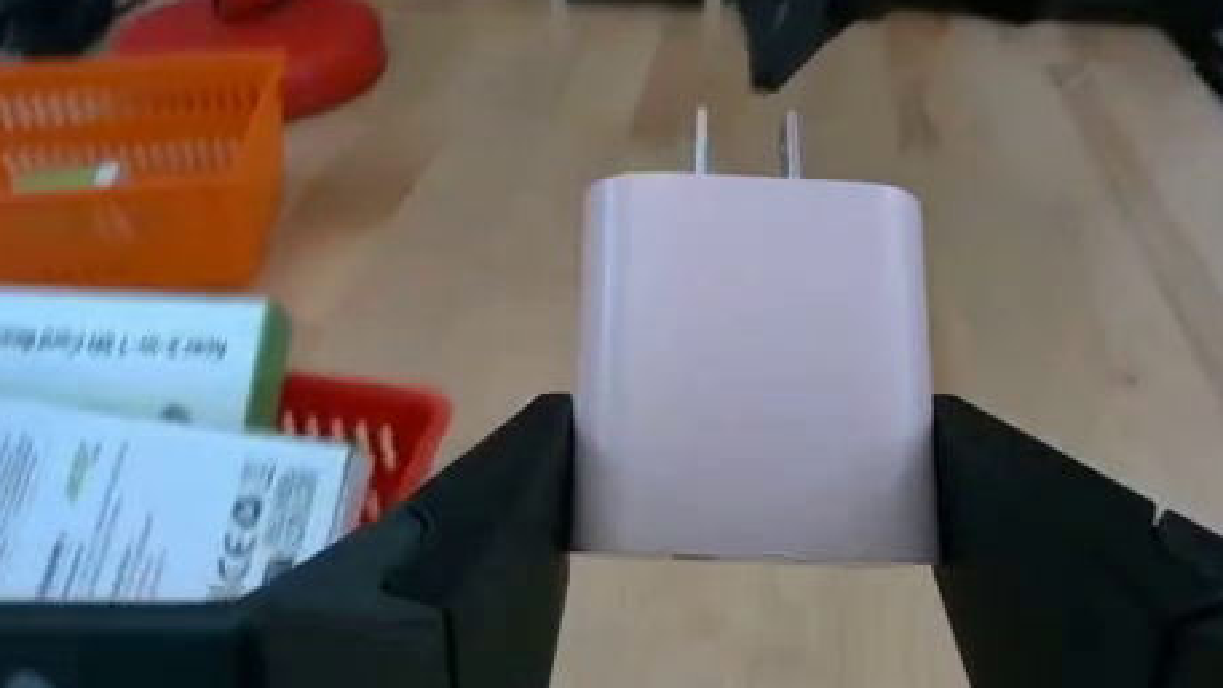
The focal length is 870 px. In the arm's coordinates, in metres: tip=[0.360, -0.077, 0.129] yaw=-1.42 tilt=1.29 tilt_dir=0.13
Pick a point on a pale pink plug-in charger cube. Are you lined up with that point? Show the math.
Pale pink plug-in charger cube: pixel (756, 362)
Where the gripper would land, going straight down: (722, 436)
Offset right in the image ≈ 0.001 m
Offset up in the image ≈ -0.008 m, ignoring height (the point only appears above the landing spot because of the viewpoint)
Image right, in the arm's axes = (cos(yaw), sin(yaw)) = (cos(-1.42), sin(-1.42)) = (0.150, -0.989)
Image up, in the arm's axes = (-sin(yaw), cos(yaw)) = (0.989, 0.150)
Move = offset right × image right + offset up × image up = 0.001 × (0.150, -0.989) + (-0.008) × (0.989, 0.150) = (-0.008, -0.002) m
Target = tip + move = (0.360, -0.077) + (-0.008, -0.002) = (0.352, -0.079) m
Distance to move = √((-0.008)² + (-0.002)²) = 0.008 m
Lined up (within 0.02 m)? 0.008 < 0.02, so yes
